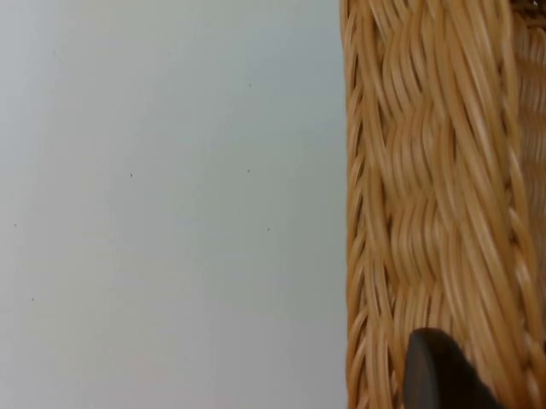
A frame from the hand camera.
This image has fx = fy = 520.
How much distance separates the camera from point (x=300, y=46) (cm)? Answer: 30.6 cm, roughly.
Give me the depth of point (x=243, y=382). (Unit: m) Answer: Depth: 0.256 m.
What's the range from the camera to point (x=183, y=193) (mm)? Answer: The camera is 259 mm from point (x=183, y=193).
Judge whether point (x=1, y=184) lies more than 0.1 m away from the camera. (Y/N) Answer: Y
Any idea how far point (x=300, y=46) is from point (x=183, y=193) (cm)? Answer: Roughly 11.6 cm in a straight line.
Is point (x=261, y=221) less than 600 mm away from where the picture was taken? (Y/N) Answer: Y
